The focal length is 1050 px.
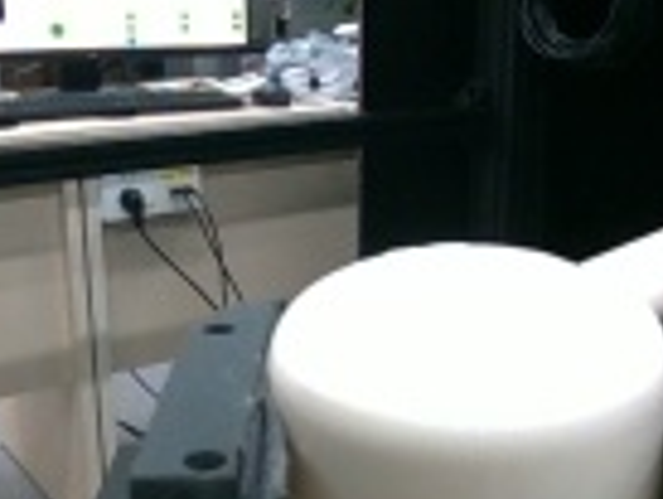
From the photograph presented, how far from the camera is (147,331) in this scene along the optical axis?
1.804 m

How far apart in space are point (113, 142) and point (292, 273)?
780mm

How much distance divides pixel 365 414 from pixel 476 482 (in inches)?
0.41

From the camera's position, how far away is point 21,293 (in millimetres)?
1678

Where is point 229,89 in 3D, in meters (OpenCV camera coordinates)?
(-0.191, -0.301, 2.030)

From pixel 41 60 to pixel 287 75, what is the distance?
0.457m

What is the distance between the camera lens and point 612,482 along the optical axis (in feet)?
0.277

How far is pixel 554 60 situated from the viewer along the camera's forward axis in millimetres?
1325

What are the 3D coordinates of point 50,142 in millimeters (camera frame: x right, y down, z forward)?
(-300, -113, 1147)

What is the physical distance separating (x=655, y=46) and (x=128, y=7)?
1.013 metres

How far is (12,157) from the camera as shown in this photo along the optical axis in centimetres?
112.2

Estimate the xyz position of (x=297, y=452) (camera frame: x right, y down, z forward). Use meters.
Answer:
(-0.003, 0.017, 0.089)

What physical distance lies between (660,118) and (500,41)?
23.3cm

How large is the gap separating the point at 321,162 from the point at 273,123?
0.613 metres

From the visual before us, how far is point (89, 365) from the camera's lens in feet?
5.759

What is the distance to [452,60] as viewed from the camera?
1.437 m

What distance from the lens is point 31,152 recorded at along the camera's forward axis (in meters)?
1.132

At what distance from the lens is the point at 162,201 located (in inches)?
68.14
